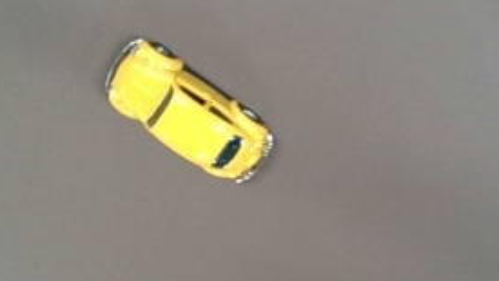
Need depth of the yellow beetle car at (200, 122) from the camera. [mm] Approximately 426 millimetres
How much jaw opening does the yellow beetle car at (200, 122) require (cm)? Approximately 5 centimetres
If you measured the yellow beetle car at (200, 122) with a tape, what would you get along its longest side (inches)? Approximately 4 inches
